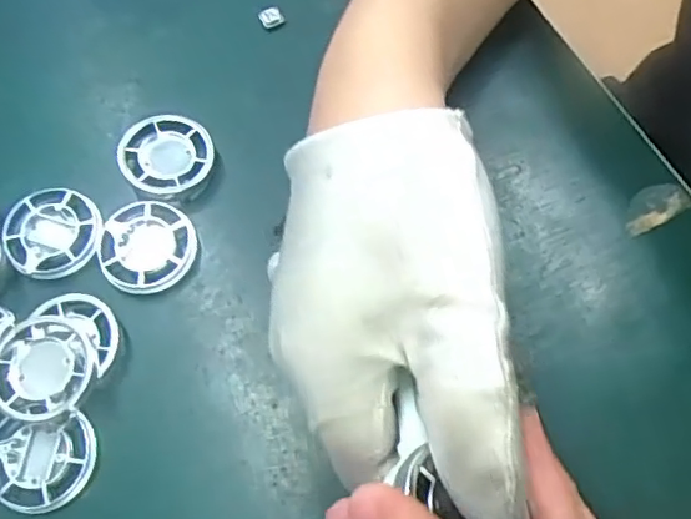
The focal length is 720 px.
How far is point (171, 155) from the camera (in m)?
0.303
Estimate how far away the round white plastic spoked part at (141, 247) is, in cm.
29.5
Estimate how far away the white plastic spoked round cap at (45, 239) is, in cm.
29.5
